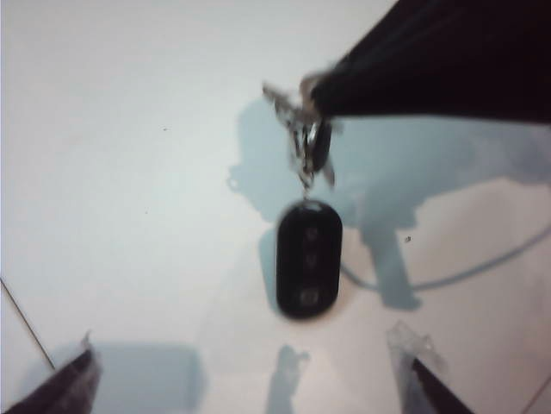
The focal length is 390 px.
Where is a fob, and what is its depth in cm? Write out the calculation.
Position in the image: (311, 228)
Edge pixels: (276, 257), (339, 260)
Span in pixels = √((339 - 276)² + (260 - 257)²) = 63 px
Physical span ≈ 3.3 cm
Distance = focal length × physical span / span in pixels = 390 × 3.3 / 63 = 20.4 cm
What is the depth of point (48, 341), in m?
0.202
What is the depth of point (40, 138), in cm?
24.4
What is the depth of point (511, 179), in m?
0.274
